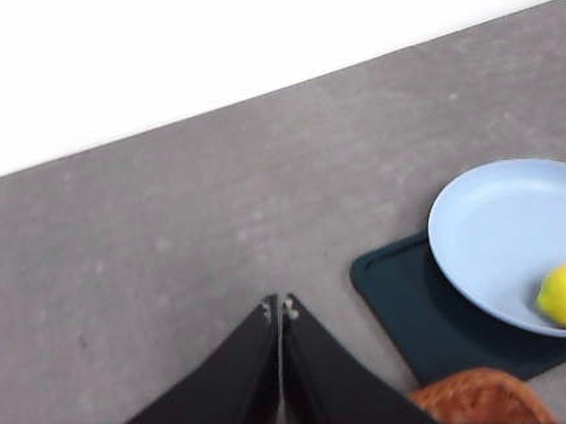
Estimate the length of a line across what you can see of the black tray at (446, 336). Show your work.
Physical size ≈ 17.8 cm
Opposite edges: (351, 268), (540, 372)
Size in the image = sqrt((540 - 351)^2 + (372 - 268)^2) = 216 px
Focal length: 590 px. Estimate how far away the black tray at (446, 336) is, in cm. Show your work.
Depth = focal length * physical size / size in the image = 590 * 17.8 / 216 = 48.6 cm
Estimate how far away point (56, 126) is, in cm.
72.0
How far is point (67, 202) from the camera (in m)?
0.685
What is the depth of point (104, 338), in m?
0.542
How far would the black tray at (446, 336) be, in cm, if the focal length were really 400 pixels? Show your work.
Depth = focal length * physical size / size in the image = 400 * 17.8 / 216 = 33.0 cm
